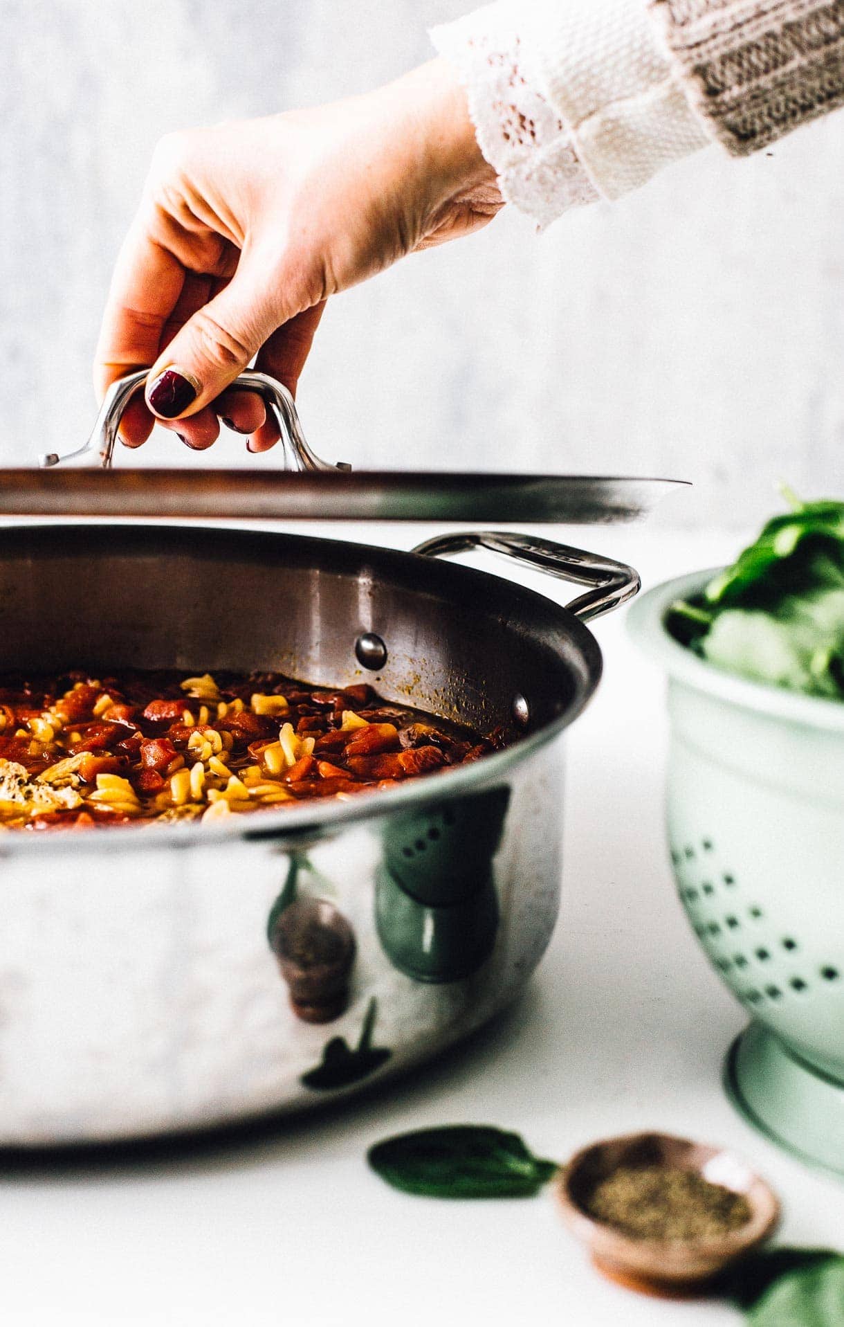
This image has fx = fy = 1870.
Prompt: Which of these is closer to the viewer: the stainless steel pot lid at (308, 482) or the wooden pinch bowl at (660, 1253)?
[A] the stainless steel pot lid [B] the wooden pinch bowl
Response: B

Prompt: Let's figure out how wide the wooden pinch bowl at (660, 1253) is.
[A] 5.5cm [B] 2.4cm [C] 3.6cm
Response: A

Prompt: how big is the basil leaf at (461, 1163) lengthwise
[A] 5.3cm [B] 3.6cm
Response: A

